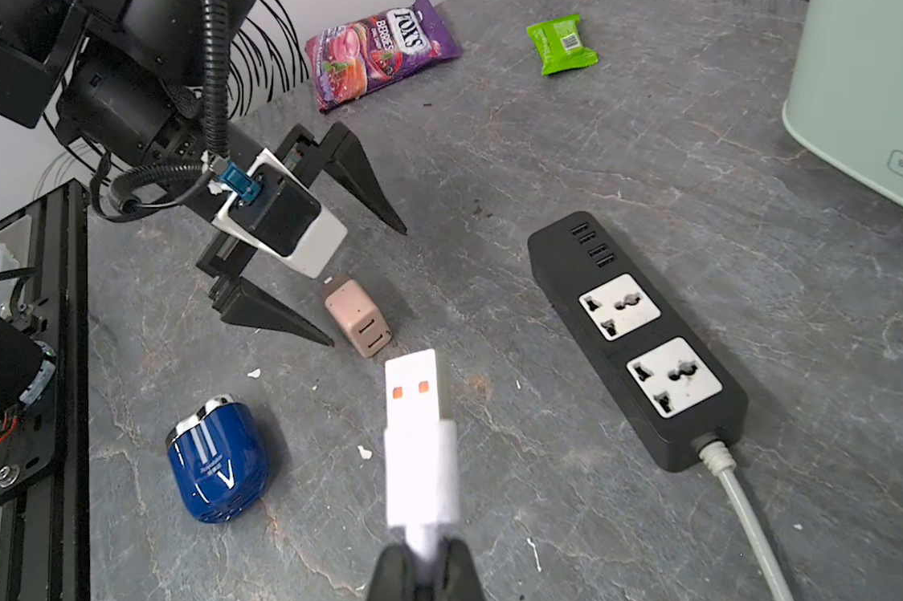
Length of the straight line joining the black power strip at (681, 399) and the white USB plug at (418, 410) in cm? Answer in a sentence.
Measured point to point, the black power strip at (681, 399) and the white USB plug at (418, 410) are 22.4 cm apart.
Looking at this photo, what's the depth of the black power strip in cm? Answer in a sentence.
From the viewpoint of this photo, the black power strip is 27.2 cm away.
Quick one: is the white USB plug at (418, 410) under 2.6 cm wide?
yes
